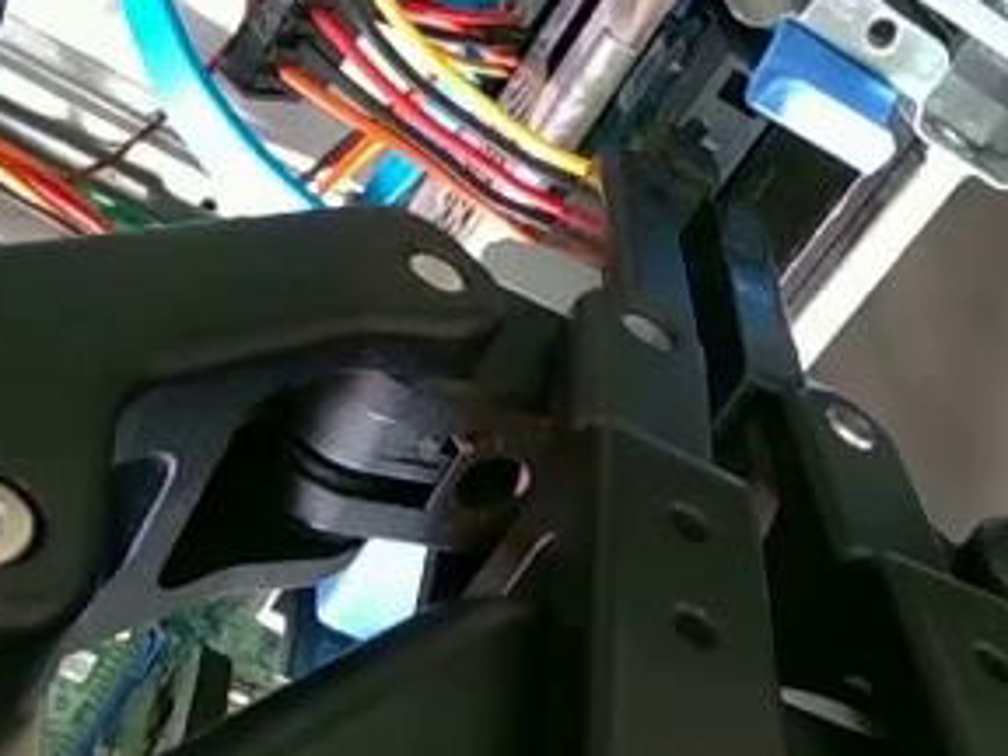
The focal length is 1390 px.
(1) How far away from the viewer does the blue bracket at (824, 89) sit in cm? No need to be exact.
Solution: 15
